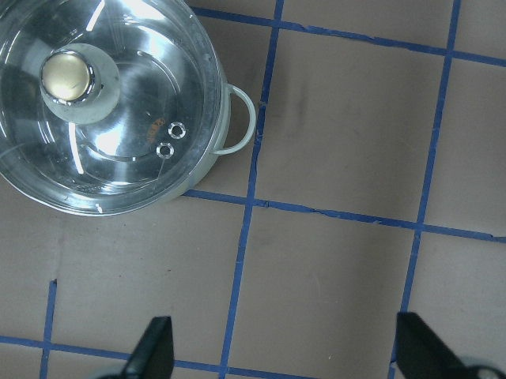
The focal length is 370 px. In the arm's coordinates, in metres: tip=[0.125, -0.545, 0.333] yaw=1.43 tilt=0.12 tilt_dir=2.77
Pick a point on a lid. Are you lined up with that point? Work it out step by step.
Lid: pixel (111, 83)
Spot straight below the gripper: (258, 232)
Error right in the image ≈ -0.125 m
Error up in the image ≈ 0.151 m
Image right, in the arm's axes = (cos(yaw), sin(yaw)) = (cos(1.43), sin(1.43)) = (0.140, 0.990)
Image up, in the arm's axes = (-sin(yaw), cos(yaw)) = (-0.990, 0.140)
Move = error right * image right + error up * image up = -0.125 * (0.140, 0.990) + 0.151 * (-0.990, 0.140) = (-0.167, -0.103) m
Target = tip + move = (0.125, -0.545) + (-0.167, -0.103) = (-0.042, -0.648) m
Length of the move = sqrt((-0.167)^2 + (-0.103)^2) = 0.196 m
Lined up (within 0.02 m)? 0.196 >= 0.02, so no
